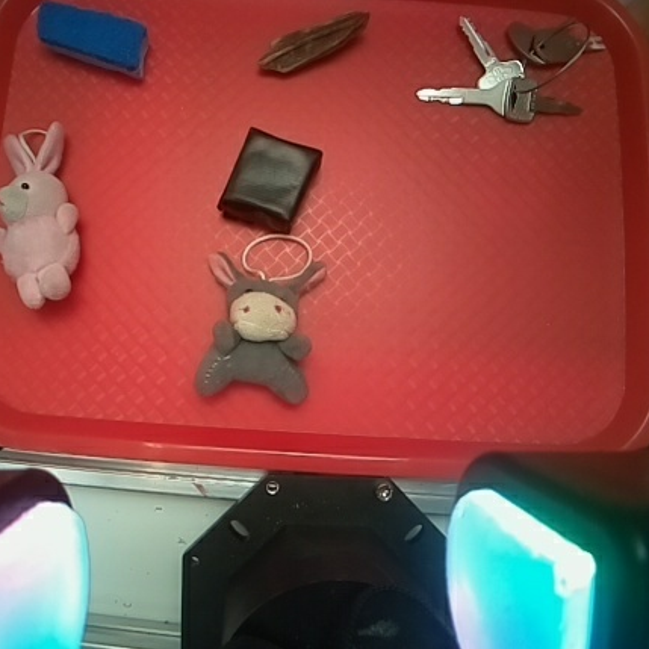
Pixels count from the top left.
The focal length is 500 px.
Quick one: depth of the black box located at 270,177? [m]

~0.275 m.

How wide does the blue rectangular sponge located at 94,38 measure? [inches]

~1.3 in.

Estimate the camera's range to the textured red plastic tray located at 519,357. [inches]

~11.1 in.

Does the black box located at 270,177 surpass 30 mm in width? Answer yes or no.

Yes.

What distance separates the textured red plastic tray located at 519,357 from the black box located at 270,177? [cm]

~17.6 cm.

